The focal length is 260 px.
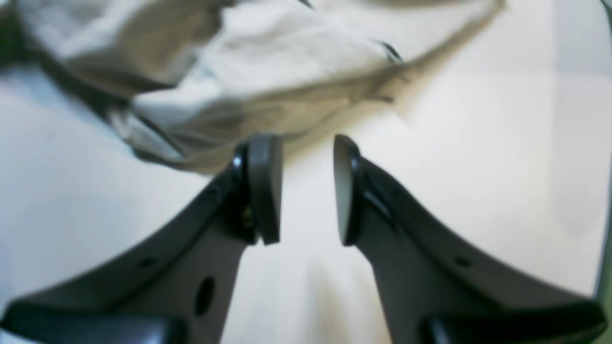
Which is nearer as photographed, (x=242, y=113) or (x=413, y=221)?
(x=413, y=221)

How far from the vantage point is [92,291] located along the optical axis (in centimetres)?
4.7

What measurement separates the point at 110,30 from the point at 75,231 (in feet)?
0.477

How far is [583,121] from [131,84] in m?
0.418

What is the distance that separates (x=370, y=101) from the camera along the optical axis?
238 millimetres

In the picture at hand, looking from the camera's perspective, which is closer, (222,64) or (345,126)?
(222,64)

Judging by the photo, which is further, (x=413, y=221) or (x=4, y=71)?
(x=4, y=71)

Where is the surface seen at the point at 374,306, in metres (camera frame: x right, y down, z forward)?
(0.056, 0.111, 0.215)

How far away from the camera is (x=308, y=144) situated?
0.740 feet

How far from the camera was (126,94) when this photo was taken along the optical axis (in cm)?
18.7

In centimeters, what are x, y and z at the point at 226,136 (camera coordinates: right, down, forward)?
(-5.6, -2.5, 18.2)

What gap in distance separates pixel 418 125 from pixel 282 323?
0.206 meters

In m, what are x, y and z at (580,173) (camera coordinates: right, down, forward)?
(0.275, 0.001, 0.258)

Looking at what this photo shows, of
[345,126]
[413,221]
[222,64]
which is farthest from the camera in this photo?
[345,126]

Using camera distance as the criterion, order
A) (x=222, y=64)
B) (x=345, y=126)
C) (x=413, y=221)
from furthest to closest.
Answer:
(x=345, y=126)
(x=222, y=64)
(x=413, y=221)

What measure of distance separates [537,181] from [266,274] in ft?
0.882

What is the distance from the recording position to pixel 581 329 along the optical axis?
0.126 feet

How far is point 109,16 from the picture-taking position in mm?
154

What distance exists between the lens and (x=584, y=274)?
243 mm

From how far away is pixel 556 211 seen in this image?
0.819 feet

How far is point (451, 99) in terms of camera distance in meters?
0.251

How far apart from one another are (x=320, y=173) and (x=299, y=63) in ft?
0.300

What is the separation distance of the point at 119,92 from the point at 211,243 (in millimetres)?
175
